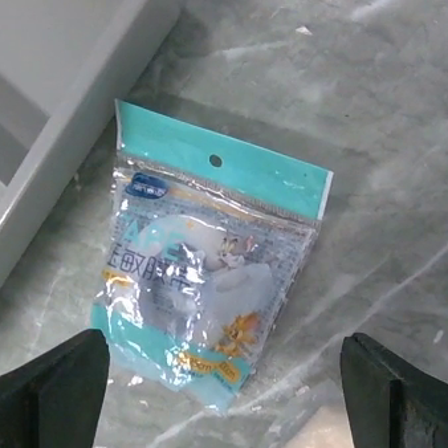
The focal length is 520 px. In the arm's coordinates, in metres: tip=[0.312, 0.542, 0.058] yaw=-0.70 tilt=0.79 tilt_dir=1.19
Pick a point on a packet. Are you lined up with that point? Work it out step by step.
Packet: at (216, 214)
Spot straight below the gripper: (265, 314)
Offset right in the image ≈ -0.018 m
Offset up in the image ≈ 0.034 m
Image right, in the arm's axes = (cos(yaw), sin(yaw)) = (cos(-0.70), sin(-0.70)) = (0.765, -0.644)
Image up, in the arm's axes = (-sin(yaw), cos(yaw)) = (0.644, 0.765)
Move = offset right * image right + offset up * image up = -0.018 * (0.765, -0.644) + 0.034 * (0.644, 0.765) = (0.008, 0.038) m
Target = tip + move = (0.312, 0.542) + (0.008, 0.038) = (0.320, 0.580) m
Distance to move = sqrt(0.008^2 + 0.038^2) = 0.039 m
Lined up (within 0.02 m)? 0.039 >= 0.02, so no
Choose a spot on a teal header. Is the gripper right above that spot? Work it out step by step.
Teal header: at (293, 184)
Spot straight below the gripper: (265, 314)
Offset right in the image ≈ 0.010 m
Offset up in the image ≈ 0.044 m
Image right, in the arm's axes = (cos(yaw), sin(yaw)) = (cos(-0.70), sin(-0.70)) = (0.765, -0.644)
Image up, in the arm's axes = (-sin(yaw), cos(yaw)) = (0.644, 0.765)
Move = offset right * image right + offset up * image up = 0.010 * (0.765, -0.644) + 0.044 * (0.644, 0.765) = (0.036, 0.027) m
Target = tip + move = (0.312, 0.542) + (0.036, 0.027) = (0.348, 0.569) m
Distance to move = sqrt(0.036^2 + 0.027^2) = 0.045 m
Lined up (within 0.02 m)? 0.045 >= 0.02, so no
